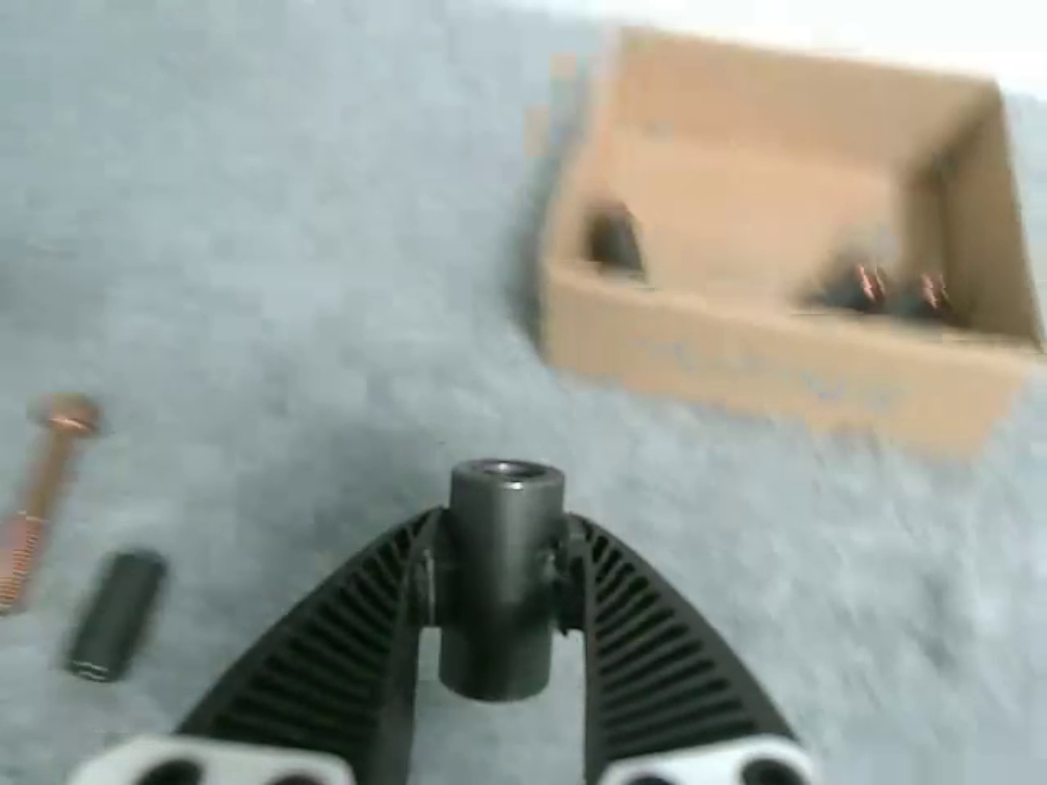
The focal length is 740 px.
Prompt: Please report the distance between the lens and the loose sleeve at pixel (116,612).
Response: It's 211 millimetres away.

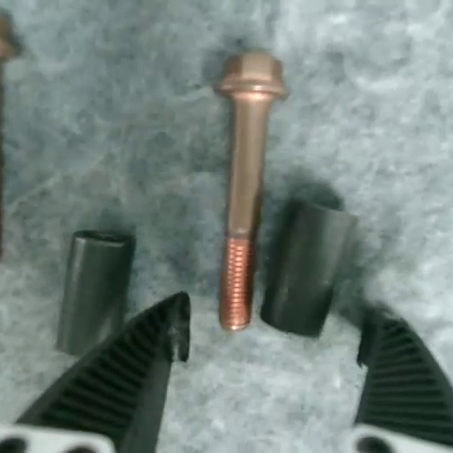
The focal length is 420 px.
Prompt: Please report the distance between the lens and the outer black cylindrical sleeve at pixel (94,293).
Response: It's 118 millimetres away.

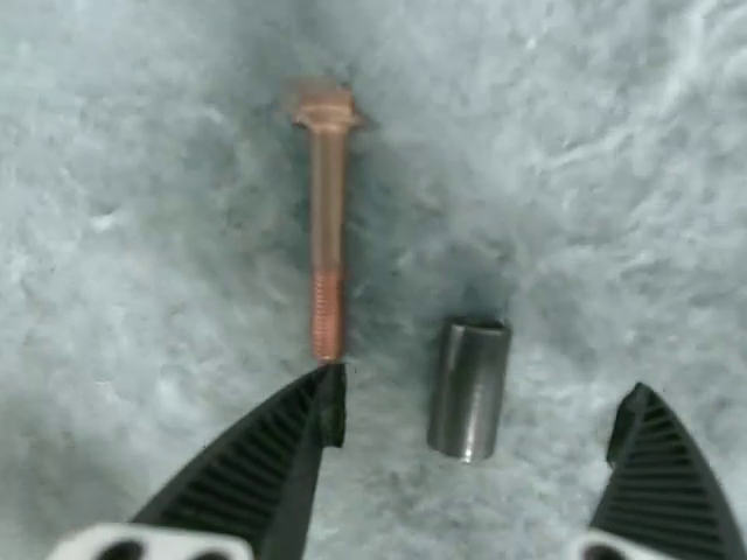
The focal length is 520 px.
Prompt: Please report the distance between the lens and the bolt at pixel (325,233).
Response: It's 137 millimetres away.

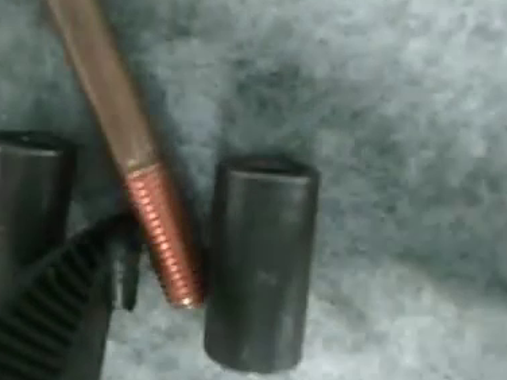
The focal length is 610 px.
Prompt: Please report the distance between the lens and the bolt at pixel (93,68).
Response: It's 108 millimetres away.

